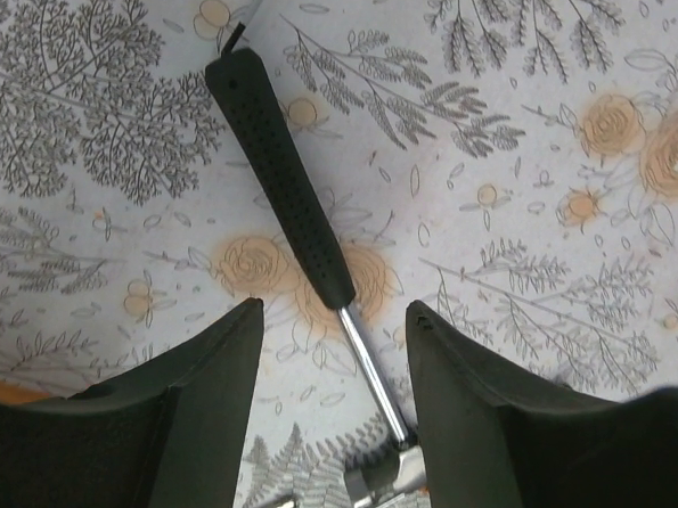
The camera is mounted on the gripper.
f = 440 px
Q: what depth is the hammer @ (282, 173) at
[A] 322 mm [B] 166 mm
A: [B]
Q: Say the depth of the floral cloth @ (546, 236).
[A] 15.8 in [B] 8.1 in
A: [B]
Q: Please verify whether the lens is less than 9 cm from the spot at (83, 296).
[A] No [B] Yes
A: [A]
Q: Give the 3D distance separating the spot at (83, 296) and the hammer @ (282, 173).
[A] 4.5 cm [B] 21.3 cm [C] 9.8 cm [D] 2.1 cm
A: [C]
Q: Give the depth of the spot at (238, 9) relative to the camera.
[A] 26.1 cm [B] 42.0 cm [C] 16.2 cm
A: [C]
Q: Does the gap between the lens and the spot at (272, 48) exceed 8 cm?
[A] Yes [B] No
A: [A]
